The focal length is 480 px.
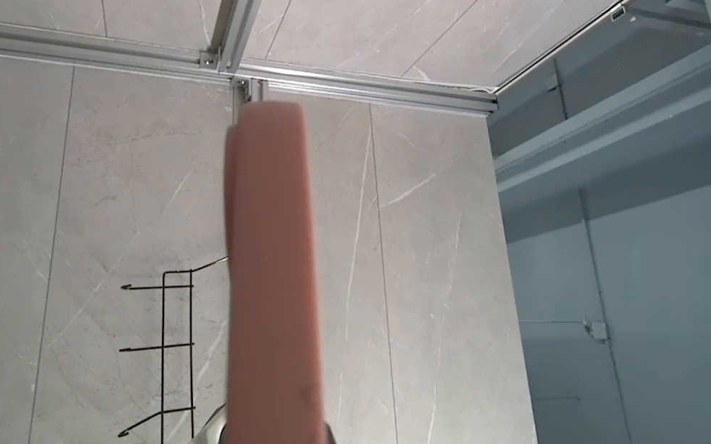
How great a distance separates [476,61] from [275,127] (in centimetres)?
85.0

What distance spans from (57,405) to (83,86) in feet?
1.407

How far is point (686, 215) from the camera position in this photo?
2751 millimetres

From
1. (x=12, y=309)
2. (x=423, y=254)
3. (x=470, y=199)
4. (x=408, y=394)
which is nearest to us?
(x=12, y=309)

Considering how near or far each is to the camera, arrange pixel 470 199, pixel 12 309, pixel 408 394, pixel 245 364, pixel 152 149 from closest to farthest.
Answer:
pixel 245 364, pixel 12 309, pixel 152 149, pixel 408 394, pixel 470 199

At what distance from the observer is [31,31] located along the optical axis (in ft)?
2.071

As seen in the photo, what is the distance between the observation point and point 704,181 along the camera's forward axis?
8.803ft

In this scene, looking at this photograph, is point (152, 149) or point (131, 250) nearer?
point (131, 250)

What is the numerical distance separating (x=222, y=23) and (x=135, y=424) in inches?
20.80

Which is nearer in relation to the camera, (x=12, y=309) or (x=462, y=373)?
(x=12, y=309)

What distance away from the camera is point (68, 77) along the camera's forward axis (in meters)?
0.673

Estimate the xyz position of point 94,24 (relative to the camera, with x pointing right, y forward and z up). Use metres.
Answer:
(-0.383, 0.641, 0.271)

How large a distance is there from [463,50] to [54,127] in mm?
656

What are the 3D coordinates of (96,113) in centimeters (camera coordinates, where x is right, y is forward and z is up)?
(-39.9, 68.1, 15.7)

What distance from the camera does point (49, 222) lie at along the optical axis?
2.047 ft

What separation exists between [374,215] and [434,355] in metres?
0.229

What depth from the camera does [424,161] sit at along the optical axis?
0.906 m

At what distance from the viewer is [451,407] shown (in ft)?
2.668

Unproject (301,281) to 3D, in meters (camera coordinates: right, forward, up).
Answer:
(-0.007, 0.063, -0.007)

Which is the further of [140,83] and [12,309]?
[140,83]

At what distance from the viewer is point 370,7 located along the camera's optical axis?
683mm

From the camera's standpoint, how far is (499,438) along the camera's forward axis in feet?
2.740
